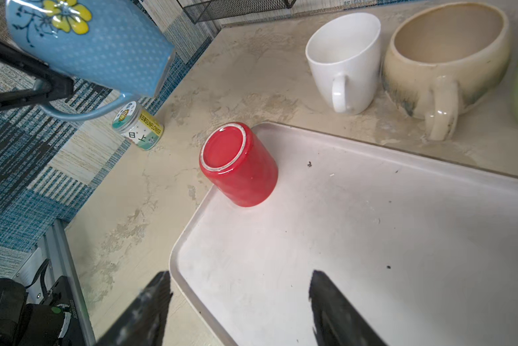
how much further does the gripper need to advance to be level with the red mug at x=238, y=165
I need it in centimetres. The red mug at x=238, y=165: 18.0 cm.
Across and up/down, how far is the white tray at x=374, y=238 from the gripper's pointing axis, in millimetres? In the gripper frame, pointing the fingers straight at the white tray at x=374, y=238 calls for a shift of 140 mm to the right and 86 mm down.
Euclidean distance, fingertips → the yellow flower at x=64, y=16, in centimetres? Around 21.2 cm to the yellow flower at x=64, y=16.
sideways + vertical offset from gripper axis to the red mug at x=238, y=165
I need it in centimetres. To center the red mug at x=238, y=165 on the tool axis, the gripper moves 0.4 cm to the left and 4.1 cm down.
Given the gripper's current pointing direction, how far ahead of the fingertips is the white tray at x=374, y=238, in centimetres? 11.5 cm in the pointing direction.
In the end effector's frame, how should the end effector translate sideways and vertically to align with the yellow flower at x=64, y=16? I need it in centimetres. It's 13.3 cm to the left and 10.3 cm up.
